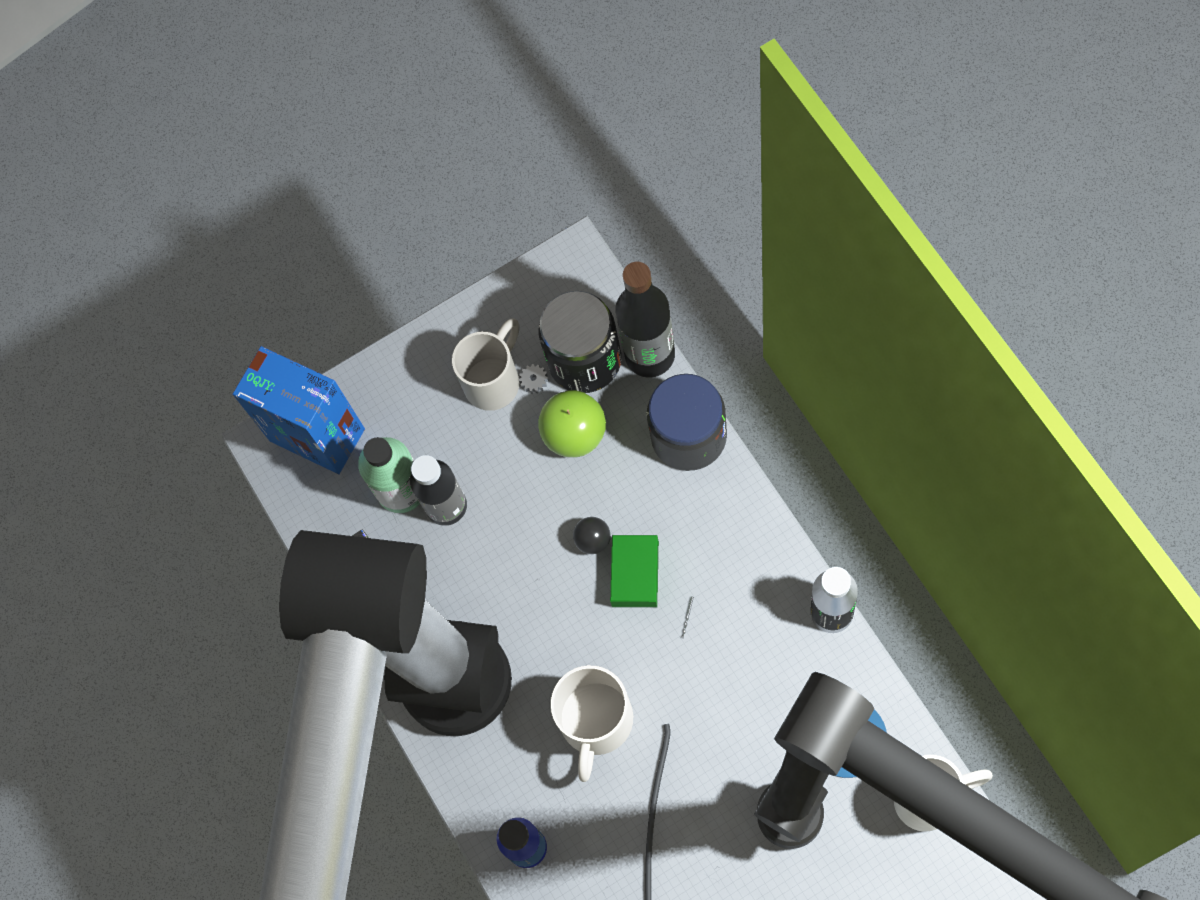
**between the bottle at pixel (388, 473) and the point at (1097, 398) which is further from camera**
The point at (1097, 398).

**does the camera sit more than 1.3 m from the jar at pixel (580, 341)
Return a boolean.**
True

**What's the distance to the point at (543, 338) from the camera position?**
About 2.09 m.

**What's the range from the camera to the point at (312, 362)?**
About 3.17 m.

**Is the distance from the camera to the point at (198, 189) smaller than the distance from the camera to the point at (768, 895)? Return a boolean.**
False

